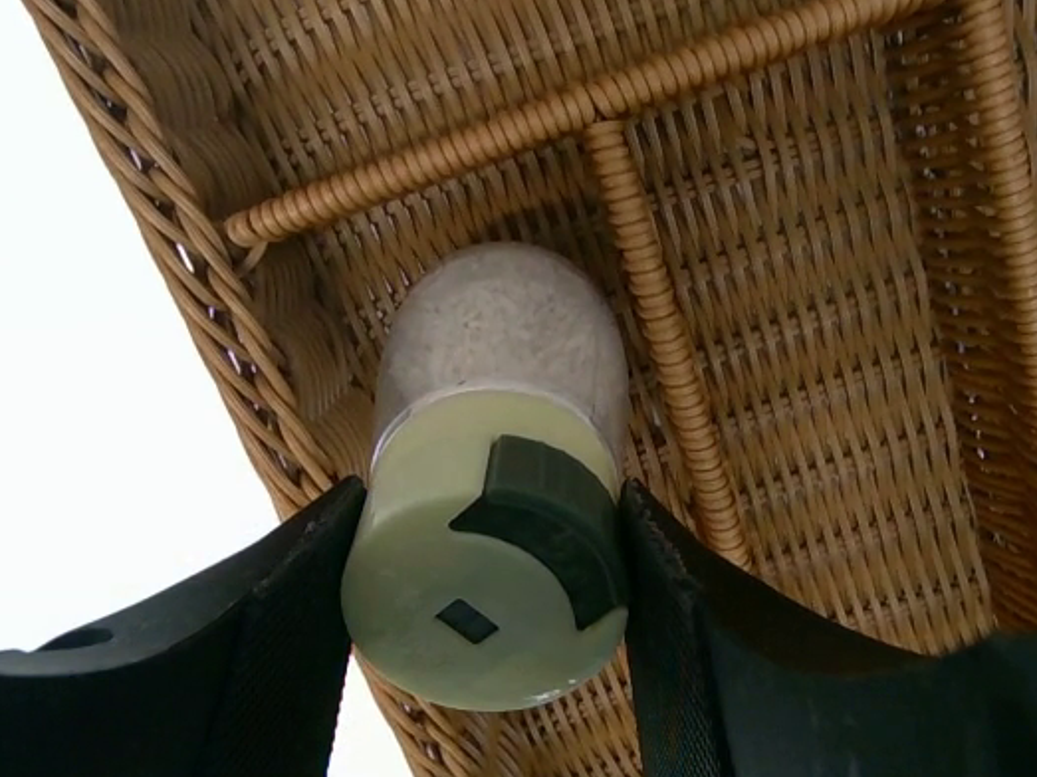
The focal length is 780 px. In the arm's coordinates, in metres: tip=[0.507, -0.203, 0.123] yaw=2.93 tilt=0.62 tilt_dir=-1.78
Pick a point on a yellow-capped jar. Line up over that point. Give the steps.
Yellow-capped jar: pixel (498, 343)
Going straight down, the gripper lands at: (489, 486)
Offset right in the picture ≈ 0.002 m
Offset up in the picture ≈ 0.027 m
Picture right, in the arm's axes = (cos(yaw), sin(yaw)) = (cos(2.93), sin(2.93)) = (-0.978, 0.210)
Picture up, in the arm's axes = (-sin(yaw), cos(yaw)) = (-0.210, -0.978)
Move = offset right × picture right + offset up × picture up = 0.002 × (-0.978, 0.210) + 0.027 × (-0.210, -0.978) = (-0.008, -0.026) m
Goal = tip + move = (0.507, -0.203) + (-0.008, -0.026) = (0.499, -0.229) m
Length of the move = √((-0.008)² + (-0.026)²) = 0.027 m
Lined up already (within 0.02 m)? 0.027 ≥ 0.02, so no
